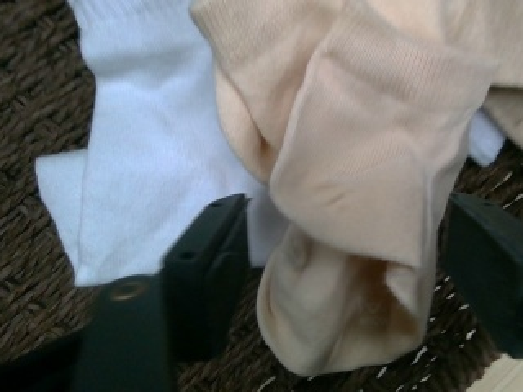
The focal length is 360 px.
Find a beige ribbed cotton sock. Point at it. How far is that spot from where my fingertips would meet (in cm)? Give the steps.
Where the fingertips would meet: at (344, 219), depth: about 11.4 cm
Beige ribbed cotton sock: at (394, 90), depth: about 11.2 cm
Forward = object depth - fingertip depth = 11.2 - 11.4 = -0.2 cm
Right of the fingertips: about 1.6 cm
Down from the fingertips: about -4.1 cm
Distance = sqrt(forward^2 + right^2 + down^2) = sqrt((-0.2)^2 + 1.6^2 + (-4.1)^2) = 4.4 cm
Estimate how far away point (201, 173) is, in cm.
13.1
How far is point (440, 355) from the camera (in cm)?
11.4
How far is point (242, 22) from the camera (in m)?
0.097
